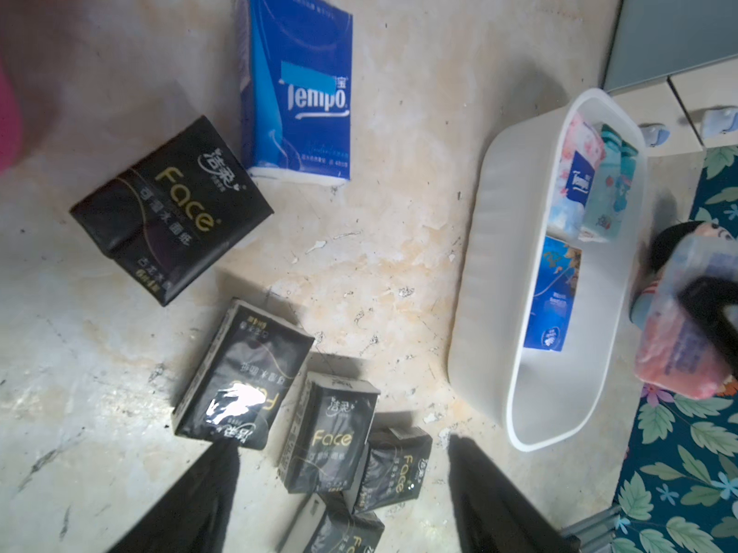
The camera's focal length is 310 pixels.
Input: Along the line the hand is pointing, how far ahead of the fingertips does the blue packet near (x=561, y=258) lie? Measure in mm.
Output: approximately 140 millimetres
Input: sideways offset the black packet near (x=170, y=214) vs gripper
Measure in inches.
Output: 2.8 inches to the left
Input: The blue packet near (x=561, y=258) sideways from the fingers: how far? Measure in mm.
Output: 152 millimetres to the right
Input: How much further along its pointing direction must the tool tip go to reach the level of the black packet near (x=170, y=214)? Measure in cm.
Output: approximately 6.0 centimetres
